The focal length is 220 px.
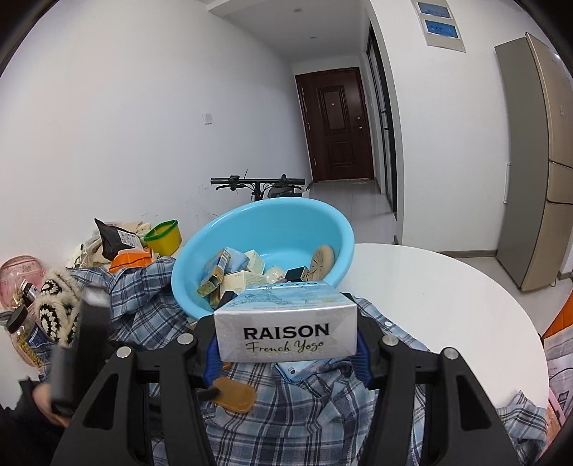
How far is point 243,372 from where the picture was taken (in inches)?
11.01

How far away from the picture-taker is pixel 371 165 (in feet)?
12.533

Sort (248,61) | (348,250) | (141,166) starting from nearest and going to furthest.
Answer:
(348,250) < (141,166) < (248,61)

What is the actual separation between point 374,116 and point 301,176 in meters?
1.577

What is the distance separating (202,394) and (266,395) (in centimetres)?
11.2

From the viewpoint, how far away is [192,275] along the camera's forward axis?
1.214 ft

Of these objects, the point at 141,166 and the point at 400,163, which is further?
the point at 400,163

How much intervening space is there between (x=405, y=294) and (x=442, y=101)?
1.450 metres

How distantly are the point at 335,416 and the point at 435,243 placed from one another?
1.745 m

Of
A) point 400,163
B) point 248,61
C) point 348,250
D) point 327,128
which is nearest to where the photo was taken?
point 348,250

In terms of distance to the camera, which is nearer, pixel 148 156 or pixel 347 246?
pixel 347 246

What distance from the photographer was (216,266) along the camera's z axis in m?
0.357

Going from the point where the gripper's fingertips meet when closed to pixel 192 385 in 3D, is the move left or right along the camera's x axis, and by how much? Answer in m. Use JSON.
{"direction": "left", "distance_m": 0.033}

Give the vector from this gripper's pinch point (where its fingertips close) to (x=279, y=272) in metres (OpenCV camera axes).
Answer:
(-0.011, 0.027, 0.293)

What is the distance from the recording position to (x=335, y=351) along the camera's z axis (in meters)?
0.077

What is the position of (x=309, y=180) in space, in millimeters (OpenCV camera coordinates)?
(451, -1120, 4017)

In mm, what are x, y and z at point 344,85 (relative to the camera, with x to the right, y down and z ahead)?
(1090, -2839, 3196)

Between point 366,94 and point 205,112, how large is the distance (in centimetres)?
310.5

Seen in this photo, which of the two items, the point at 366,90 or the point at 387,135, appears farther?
the point at 366,90

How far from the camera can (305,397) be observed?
0.213 meters

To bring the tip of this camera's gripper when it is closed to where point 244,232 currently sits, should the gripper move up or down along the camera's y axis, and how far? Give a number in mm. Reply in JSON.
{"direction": "up", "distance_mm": 54}

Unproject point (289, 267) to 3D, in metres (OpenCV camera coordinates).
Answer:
(0.009, 0.057, 0.463)

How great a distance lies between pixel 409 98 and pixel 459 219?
0.977 m

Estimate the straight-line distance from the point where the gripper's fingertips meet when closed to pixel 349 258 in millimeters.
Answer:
175

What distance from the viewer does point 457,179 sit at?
3.883ft

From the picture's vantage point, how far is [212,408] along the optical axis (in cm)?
21.2

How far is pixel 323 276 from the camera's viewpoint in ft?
1.189
